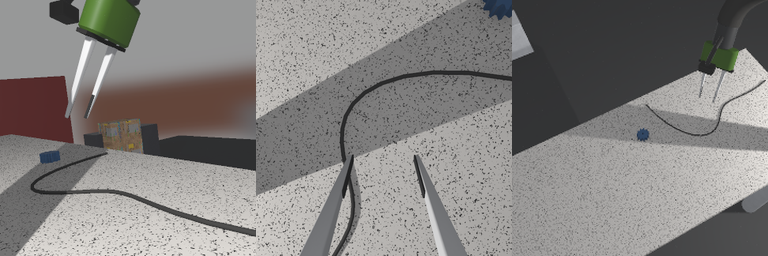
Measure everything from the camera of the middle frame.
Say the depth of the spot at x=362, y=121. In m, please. 0.27
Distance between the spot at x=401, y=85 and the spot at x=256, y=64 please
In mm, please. 216
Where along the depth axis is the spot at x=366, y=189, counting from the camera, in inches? 10
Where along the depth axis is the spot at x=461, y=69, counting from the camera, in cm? 26
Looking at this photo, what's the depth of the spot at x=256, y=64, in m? 0.29
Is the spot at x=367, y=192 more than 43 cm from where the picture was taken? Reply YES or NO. NO.
